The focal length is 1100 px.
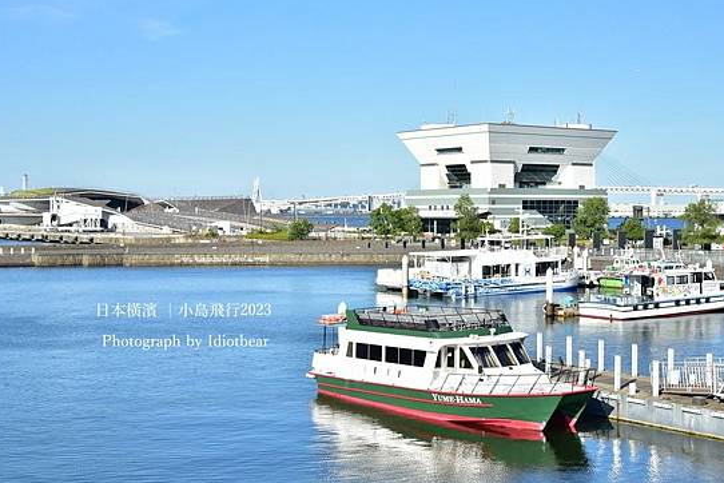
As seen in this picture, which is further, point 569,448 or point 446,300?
point 446,300

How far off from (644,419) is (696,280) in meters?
33.4

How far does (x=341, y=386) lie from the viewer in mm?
36825

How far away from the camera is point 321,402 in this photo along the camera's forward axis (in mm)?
37455

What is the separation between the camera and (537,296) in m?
77.0

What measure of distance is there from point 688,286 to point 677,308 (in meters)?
1.77

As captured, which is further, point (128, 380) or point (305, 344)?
point (305, 344)

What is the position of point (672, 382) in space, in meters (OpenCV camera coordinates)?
(9.27, 4.21, 32.90)

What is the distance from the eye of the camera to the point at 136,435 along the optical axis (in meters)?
33.2

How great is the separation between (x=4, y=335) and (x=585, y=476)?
124 ft

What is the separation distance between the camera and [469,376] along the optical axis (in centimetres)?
3268

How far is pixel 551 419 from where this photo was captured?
1238 inches

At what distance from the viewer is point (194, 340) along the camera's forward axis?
54.4 m

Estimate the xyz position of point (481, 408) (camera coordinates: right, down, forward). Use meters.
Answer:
(3.48, 4.87, 32.05)

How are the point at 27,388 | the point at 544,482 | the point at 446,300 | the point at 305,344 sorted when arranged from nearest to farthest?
the point at 544,482, the point at 27,388, the point at 305,344, the point at 446,300

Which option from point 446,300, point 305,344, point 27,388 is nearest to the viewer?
point 27,388

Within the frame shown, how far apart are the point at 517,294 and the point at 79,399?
44769mm

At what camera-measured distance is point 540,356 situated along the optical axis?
39.7 m

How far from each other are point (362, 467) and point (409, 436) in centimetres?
352

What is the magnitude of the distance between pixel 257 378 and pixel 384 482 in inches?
607

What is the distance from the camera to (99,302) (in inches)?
2954

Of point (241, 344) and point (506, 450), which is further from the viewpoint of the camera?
point (241, 344)

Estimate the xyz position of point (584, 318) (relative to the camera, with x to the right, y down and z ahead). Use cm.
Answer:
(1231, 425, 6098)
